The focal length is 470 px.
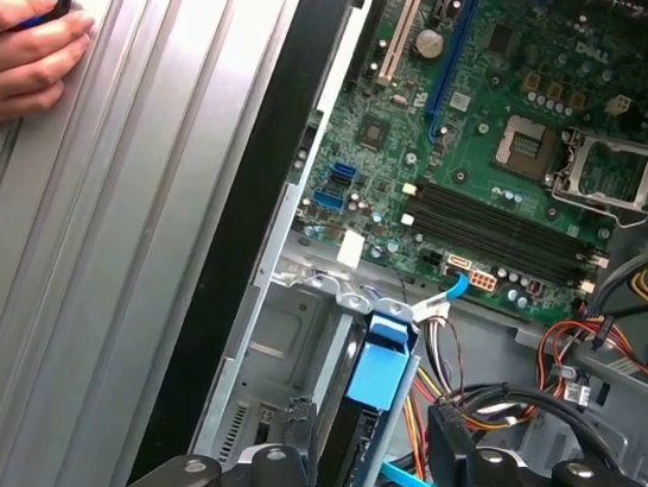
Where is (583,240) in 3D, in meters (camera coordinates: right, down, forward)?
(0.194, -0.002, 0.345)

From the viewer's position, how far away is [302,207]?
343 millimetres

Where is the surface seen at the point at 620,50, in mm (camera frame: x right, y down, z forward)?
(221, -144, 344)

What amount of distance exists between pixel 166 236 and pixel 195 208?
1.21 inches

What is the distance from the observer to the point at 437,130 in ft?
1.11

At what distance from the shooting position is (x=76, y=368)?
361 mm

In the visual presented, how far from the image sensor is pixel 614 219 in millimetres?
344

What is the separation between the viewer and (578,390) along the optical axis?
0.31 metres

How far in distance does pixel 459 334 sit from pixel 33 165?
0.35m

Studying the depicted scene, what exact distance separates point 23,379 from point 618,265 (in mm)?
470

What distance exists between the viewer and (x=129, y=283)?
14.15 inches

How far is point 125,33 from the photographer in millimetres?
354

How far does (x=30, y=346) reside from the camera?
14.14 inches

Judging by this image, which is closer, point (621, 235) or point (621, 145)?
point (621, 145)

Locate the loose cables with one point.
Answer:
(544, 355)

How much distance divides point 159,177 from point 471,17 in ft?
0.85

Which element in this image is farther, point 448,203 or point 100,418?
point 100,418
